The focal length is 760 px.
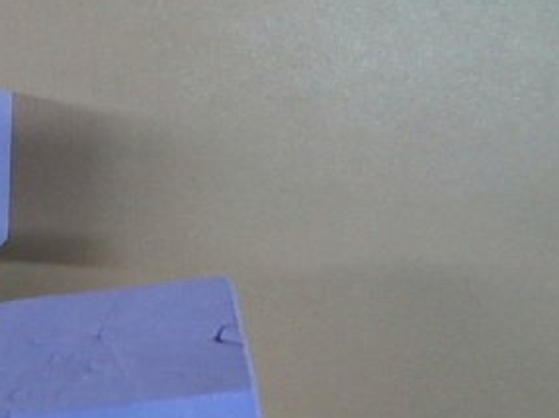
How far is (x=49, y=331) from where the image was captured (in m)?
0.147

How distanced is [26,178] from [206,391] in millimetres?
196

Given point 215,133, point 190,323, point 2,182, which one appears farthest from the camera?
point 215,133

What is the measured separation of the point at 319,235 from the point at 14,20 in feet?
0.480

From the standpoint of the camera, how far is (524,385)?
331mm

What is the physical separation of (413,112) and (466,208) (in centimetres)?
4.4

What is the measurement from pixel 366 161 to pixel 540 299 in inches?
3.65

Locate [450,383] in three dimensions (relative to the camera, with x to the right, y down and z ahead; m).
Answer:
(0.069, 0.072, 0.326)

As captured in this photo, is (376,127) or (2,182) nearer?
(2,182)

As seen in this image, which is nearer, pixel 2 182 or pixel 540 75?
pixel 2 182

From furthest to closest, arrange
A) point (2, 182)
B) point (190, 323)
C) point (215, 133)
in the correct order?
point (215, 133) → point (2, 182) → point (190, 323)

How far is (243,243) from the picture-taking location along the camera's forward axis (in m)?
0.305

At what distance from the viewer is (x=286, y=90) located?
29.8 centimetres

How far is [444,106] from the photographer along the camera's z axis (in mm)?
308

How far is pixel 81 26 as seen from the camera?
28.3 cm

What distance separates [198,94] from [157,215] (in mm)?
50

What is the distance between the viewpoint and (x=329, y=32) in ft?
0.975

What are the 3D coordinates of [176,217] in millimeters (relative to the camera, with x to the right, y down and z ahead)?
(-41, 4, 300)

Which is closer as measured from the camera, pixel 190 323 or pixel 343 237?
pixel 190 323

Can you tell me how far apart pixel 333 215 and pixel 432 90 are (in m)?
0.062

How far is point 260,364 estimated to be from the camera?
0.313 metres

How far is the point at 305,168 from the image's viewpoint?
0.997 feet

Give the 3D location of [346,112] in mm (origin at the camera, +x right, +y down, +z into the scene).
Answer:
(25, -38, 303)
